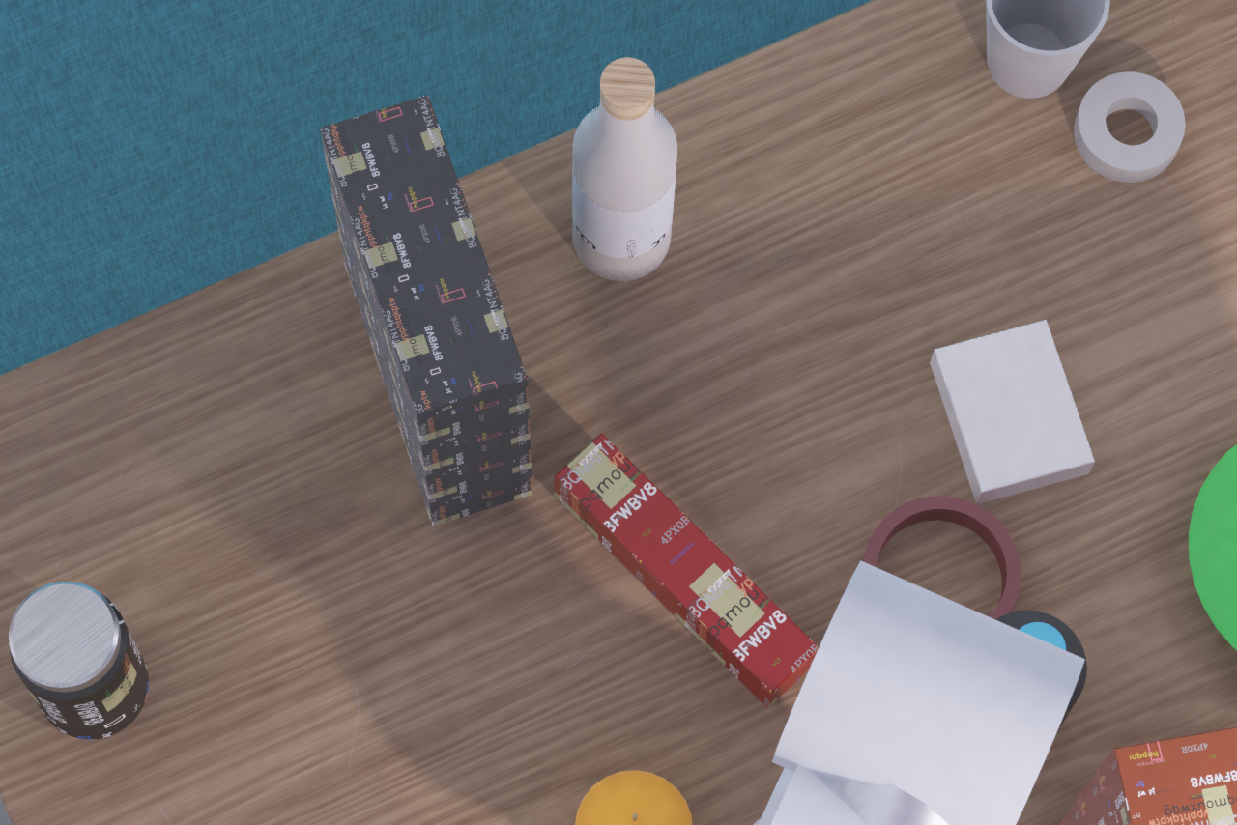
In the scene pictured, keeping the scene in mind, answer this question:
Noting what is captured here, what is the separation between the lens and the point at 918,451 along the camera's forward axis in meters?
2.020

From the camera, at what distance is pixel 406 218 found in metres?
1.829

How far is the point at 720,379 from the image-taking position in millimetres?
2033

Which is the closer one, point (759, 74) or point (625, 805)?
point (625, 805)

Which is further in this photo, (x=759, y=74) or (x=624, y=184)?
(x=759, y=74)

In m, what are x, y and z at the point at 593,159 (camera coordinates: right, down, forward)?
(-0.014, -0.143, 1.907)

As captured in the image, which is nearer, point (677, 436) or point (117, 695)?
point (117, 695)

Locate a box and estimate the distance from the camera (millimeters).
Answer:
(430, 309), 1813 millimeters

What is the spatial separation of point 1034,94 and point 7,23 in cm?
76.4

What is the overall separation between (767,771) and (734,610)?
0.097 metres

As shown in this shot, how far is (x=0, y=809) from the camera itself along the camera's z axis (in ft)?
9.429

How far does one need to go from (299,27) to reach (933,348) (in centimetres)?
77.1

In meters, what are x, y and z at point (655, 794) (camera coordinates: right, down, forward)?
(0.021, 0.214, 1.896)

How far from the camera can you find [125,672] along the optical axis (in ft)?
6.171

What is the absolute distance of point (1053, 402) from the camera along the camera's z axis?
6.572 ft

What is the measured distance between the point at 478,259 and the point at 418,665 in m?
0.280

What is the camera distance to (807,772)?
156.0 cm

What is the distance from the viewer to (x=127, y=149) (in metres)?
2.681
